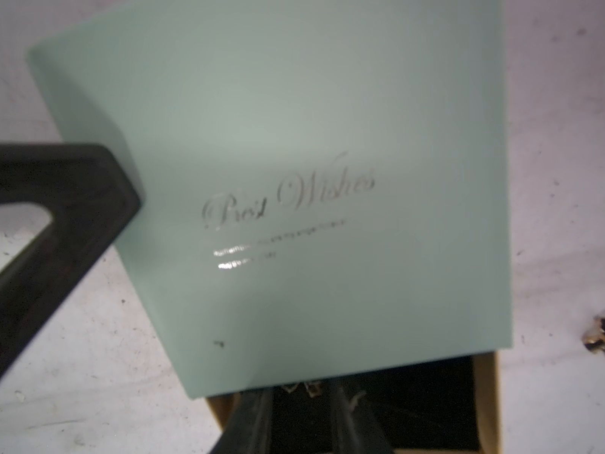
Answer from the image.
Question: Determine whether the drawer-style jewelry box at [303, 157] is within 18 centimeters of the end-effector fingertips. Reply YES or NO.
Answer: YES

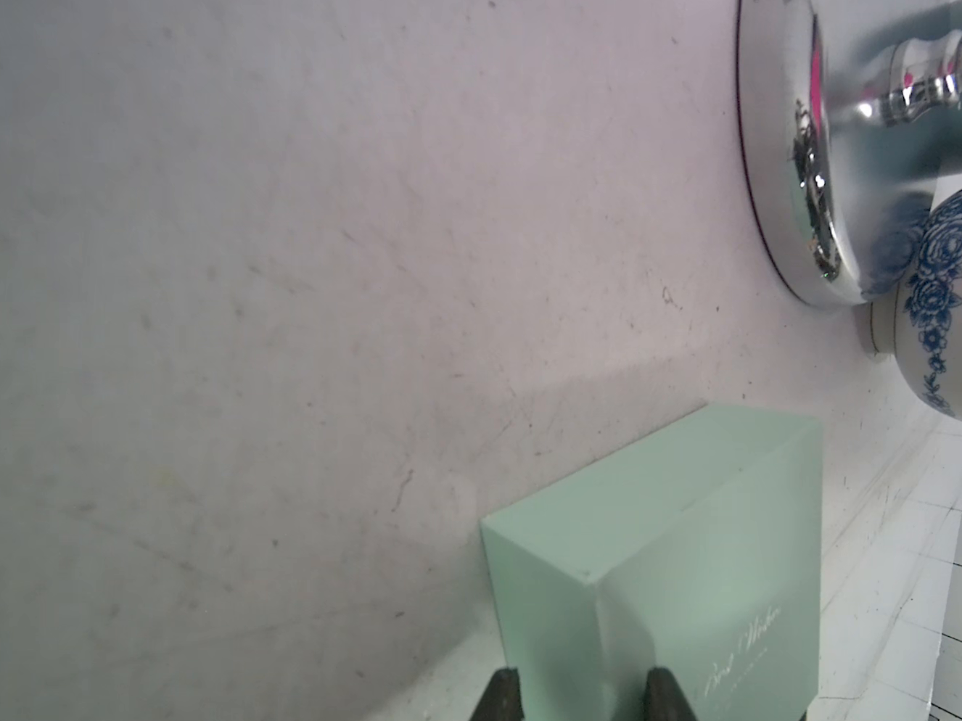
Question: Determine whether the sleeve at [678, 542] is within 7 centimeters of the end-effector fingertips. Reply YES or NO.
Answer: YES

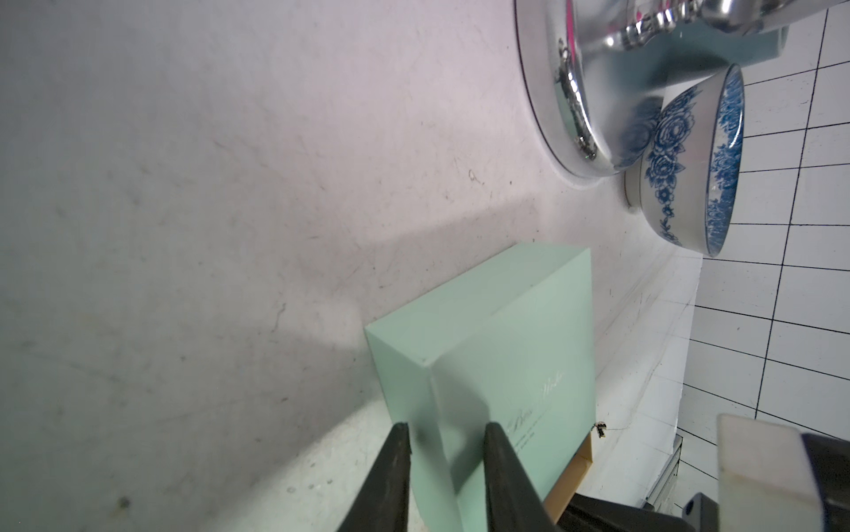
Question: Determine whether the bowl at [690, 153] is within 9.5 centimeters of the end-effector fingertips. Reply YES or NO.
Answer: NO

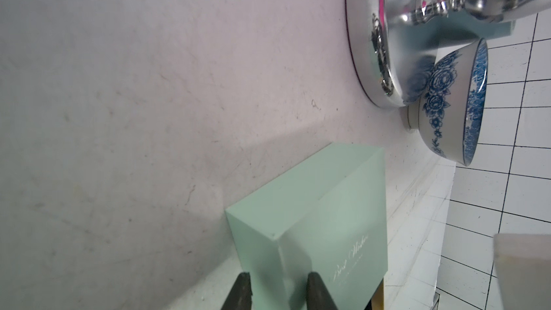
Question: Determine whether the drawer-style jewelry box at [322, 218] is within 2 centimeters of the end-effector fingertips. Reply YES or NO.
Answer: NO

